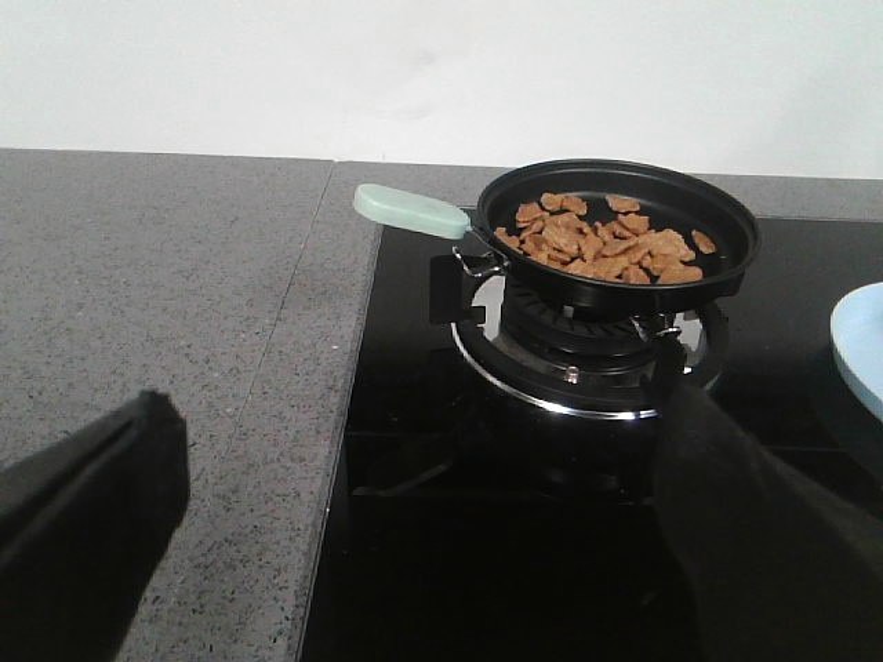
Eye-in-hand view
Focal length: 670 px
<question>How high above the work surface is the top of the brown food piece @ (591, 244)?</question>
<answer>~3.0 in</answer>
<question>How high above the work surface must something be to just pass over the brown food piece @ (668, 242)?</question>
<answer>~3.2 in</answer>
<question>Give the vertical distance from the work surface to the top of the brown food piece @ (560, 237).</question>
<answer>~3.1 in</answer>
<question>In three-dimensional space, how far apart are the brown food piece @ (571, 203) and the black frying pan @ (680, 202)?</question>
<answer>~2.8 in</answer>
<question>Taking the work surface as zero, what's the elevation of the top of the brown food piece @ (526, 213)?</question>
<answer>~2.9 in</answer>
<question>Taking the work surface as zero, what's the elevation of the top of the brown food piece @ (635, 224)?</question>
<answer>~3.1 in</answer>
